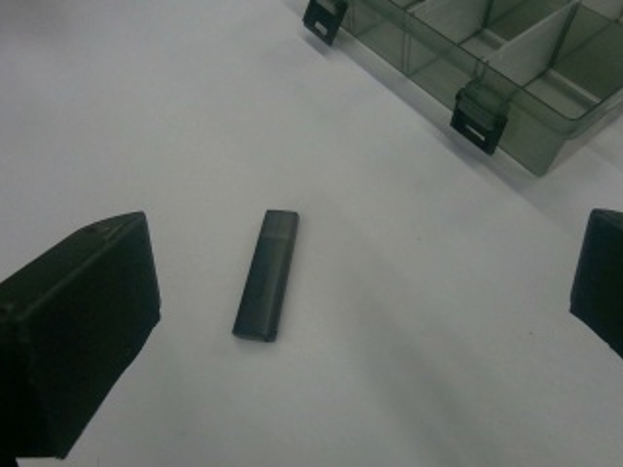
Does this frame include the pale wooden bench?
No
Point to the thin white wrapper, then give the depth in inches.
Not in the image
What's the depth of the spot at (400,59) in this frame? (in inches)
9.1
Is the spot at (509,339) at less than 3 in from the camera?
No
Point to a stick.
(267,275)
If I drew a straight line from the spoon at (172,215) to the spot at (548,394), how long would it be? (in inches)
Not found
